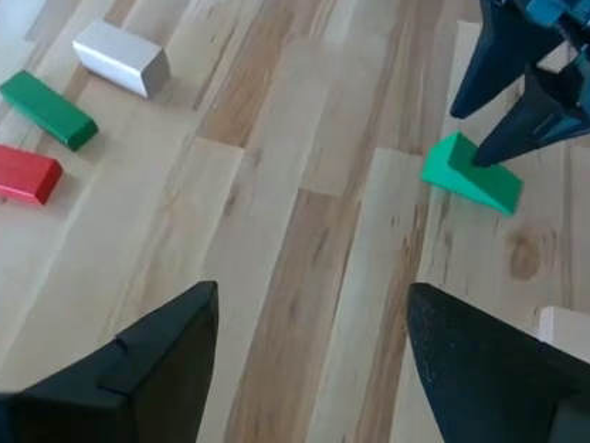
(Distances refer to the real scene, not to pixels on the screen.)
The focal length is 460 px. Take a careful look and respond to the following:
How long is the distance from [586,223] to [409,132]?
0.134 metres

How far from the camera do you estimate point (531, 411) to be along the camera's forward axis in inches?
2.61

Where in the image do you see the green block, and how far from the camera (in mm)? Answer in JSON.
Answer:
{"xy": [472, 175], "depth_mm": 307}

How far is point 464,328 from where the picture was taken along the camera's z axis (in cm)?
8.3

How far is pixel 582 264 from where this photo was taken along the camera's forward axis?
30.2 centimetres

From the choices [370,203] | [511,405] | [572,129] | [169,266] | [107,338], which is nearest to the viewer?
[511,405]

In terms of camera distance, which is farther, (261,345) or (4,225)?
(4,225)

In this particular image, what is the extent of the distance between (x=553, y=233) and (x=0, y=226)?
14.43 inches

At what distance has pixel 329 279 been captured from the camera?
0.290 metres

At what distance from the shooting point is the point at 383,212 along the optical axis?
312mm

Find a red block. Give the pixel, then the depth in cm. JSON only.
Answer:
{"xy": [9, 172], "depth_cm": 29.6}

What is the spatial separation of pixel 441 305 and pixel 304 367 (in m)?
0.188

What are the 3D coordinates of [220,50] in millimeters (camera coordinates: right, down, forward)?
(-60, -137, 366)

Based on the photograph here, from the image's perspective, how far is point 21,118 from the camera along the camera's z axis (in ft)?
1.082

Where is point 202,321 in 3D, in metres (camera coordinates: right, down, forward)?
(-0.017, 0.019, 0.085)

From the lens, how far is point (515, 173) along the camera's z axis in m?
0.329

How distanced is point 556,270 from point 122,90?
1.083ft

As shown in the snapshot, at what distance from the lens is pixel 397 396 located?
262 mm

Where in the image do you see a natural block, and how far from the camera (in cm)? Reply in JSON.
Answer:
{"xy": [121, 58], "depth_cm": 32.1}

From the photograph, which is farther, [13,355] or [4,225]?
[4,225]
